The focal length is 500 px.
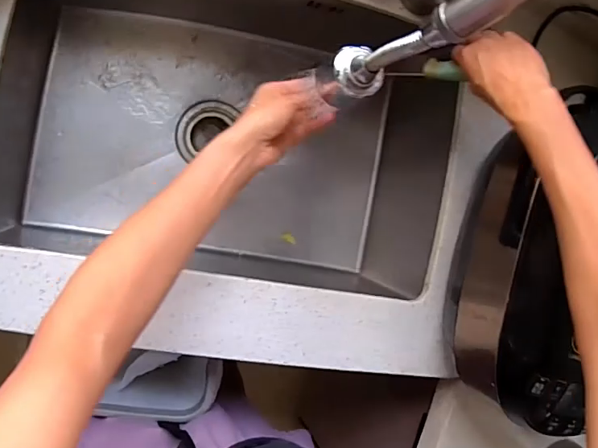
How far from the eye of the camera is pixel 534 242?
44.4 centimetres

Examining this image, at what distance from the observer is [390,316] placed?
60.2cm

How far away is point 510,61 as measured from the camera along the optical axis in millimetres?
411

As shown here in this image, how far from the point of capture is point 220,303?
0.540 m

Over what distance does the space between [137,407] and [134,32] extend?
0.560 m

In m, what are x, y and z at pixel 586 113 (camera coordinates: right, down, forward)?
(0.306, -0.127, 0.456)

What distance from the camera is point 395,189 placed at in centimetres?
83.5

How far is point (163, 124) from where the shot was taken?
2.374 feet

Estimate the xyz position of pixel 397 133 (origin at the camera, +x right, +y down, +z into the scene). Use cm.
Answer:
(16.8, -15.7, 82.8)

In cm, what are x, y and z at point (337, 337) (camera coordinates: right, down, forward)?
(4.8, 13.6, 58.6)

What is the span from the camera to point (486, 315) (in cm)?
47.6

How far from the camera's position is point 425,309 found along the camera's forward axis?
2.022 ft

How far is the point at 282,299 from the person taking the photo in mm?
559

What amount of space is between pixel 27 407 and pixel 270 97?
35.9 centimetres
